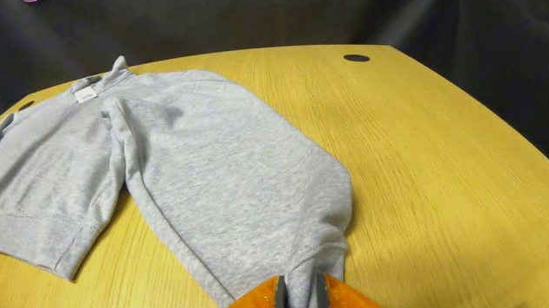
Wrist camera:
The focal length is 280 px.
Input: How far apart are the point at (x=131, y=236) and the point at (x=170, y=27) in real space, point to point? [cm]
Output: 61.3 cm
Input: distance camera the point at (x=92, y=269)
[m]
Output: 0.159 m
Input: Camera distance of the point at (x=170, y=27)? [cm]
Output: 59.5 cm
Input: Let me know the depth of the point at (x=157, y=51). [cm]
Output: 63.6 cm
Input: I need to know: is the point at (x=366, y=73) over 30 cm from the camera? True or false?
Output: True
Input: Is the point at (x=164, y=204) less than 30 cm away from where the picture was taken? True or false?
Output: True
